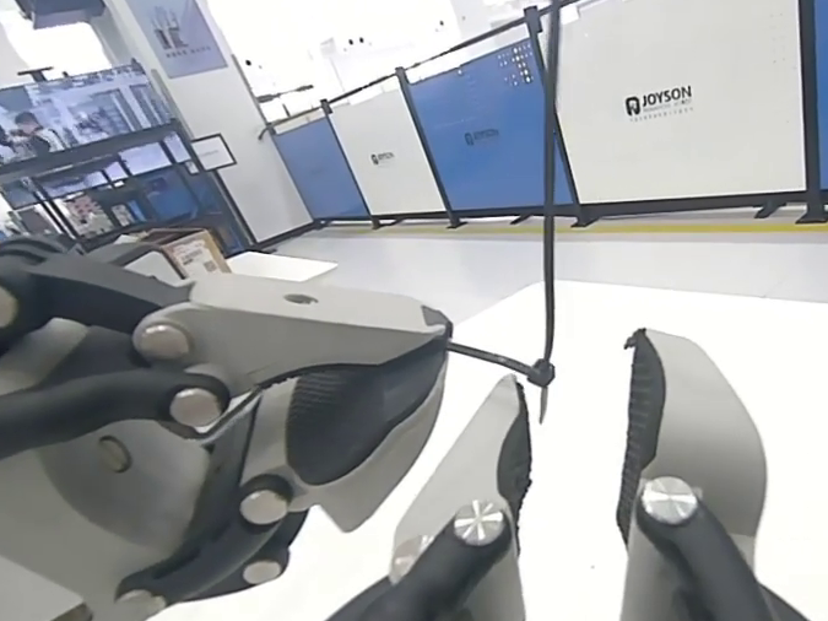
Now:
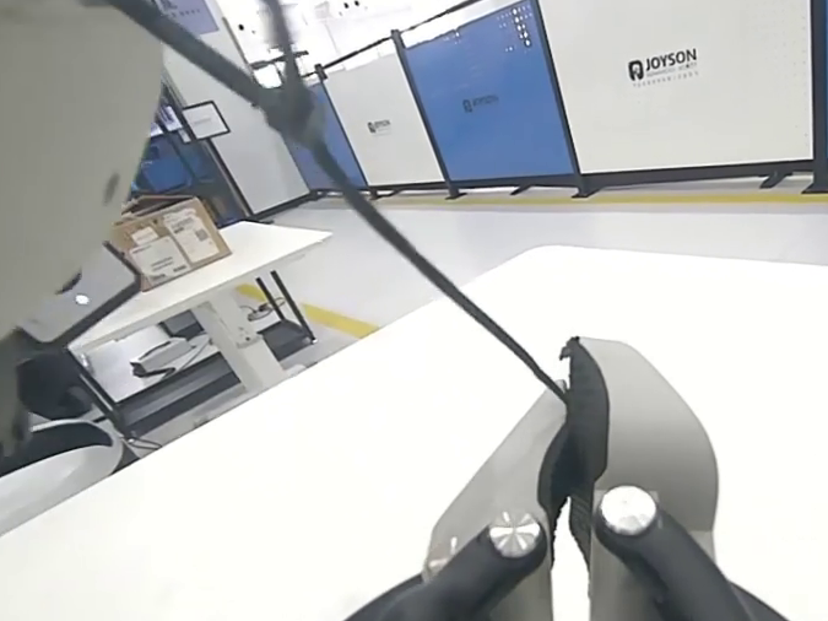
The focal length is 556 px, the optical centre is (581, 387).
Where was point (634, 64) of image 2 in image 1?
[631, 100]
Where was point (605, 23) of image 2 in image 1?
[602, 62]
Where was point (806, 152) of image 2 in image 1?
[799, 184]
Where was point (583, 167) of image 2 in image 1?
[581, 198]
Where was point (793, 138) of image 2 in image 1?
[786, 170]
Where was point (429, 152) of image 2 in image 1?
[432, 183]
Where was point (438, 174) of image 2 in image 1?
[440, 204]
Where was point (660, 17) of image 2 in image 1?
[656, 56]
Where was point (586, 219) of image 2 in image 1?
[585, 247]
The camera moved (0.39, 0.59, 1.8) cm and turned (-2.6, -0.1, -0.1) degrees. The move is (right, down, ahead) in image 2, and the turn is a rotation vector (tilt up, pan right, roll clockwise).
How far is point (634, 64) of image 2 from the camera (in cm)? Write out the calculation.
In image 1: (631, 100)
Lens distortion: small
Corrected for the turn = (631, 100) rotated by (2.6, 0.1, 0.1) degrees = (634, 67)
Disparity in y = 67 − 64 = 3 px, too small to triangulate
Depth ≈ 252.3 cm
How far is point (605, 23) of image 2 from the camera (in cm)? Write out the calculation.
In image 1: (602, 62)
Lens distortion: small
Corrected for the turn = (602, 62) rotated by (2.6, 0.1, 0.1) degrees = (604, 27)
Disparity in y = 27 − 23 = 4 px, too small to triangulate
Depth ≈ 250.9 cm
